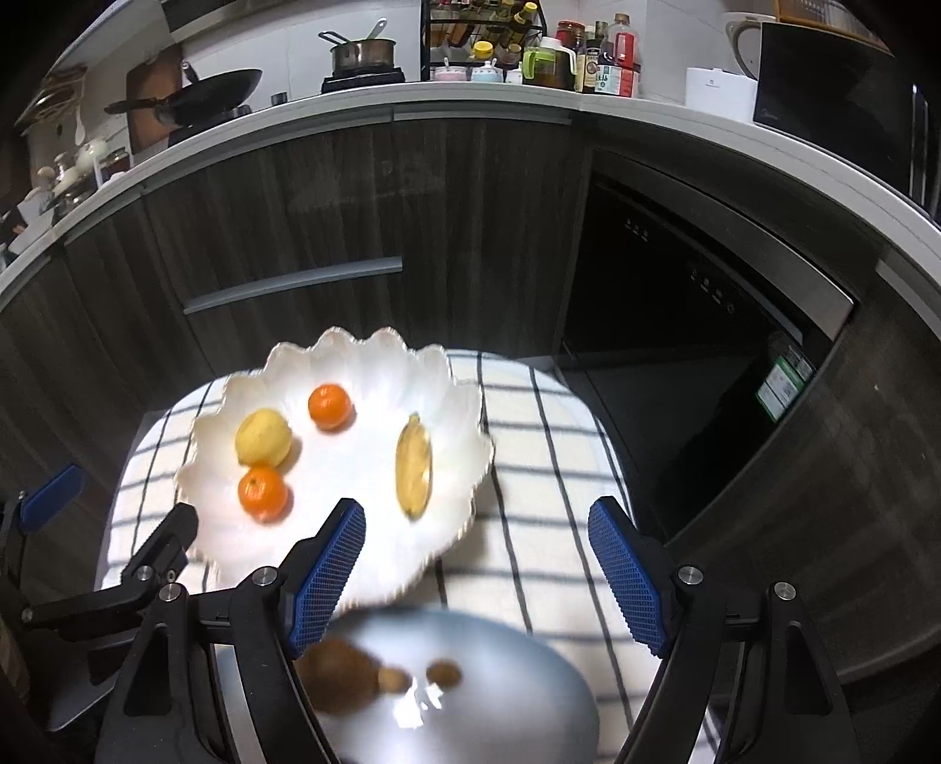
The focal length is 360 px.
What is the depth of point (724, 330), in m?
0.386
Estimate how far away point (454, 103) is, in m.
0.509
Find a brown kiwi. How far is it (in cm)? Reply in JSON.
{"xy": [341, 676], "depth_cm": 16.8}
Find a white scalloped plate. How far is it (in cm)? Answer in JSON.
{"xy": [247, 546], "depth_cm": 25.3}
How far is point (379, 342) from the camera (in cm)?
36.3
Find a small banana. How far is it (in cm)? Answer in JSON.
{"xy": [414, 465], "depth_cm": 29.9}
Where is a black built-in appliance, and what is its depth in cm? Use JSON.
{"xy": [676, 329], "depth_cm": 49.3}
